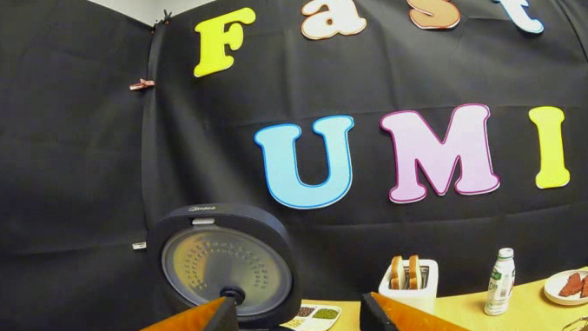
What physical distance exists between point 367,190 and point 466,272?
0.45 meters

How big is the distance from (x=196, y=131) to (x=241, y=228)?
759 millimetres

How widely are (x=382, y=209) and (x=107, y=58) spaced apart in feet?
4.05

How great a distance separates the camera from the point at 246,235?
1.185ft

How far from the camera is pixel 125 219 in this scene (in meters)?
0.89

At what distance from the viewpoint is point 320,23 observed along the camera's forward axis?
3.017ft

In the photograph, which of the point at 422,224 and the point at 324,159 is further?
the point at 324,159

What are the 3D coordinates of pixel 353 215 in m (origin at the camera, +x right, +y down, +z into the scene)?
(0.189, 0.179, 0.846)

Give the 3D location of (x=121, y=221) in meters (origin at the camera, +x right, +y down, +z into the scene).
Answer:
(-0.640, 0.235, 0.867)

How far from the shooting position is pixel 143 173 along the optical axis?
1.01m

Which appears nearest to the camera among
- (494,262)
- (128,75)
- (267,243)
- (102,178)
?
(267,243)

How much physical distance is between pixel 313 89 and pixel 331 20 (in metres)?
0.34

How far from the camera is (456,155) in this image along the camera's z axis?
2.428 ft

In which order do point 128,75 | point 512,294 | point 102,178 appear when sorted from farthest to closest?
1. point 128,75
2. point 102,178
3. point 512,294

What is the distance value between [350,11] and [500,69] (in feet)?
1.94

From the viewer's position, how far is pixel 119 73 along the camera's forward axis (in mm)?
938

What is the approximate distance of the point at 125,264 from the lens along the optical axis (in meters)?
0.83

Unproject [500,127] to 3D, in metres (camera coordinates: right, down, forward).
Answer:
(0.633, -0.136, 0.674)

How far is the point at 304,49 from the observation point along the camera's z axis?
3.053 ft

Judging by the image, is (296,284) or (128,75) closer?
(296,284)

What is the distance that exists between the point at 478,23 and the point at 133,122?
4.573 ft

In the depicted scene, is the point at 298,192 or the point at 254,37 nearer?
the point at 298,192

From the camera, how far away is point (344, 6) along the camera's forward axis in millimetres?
892
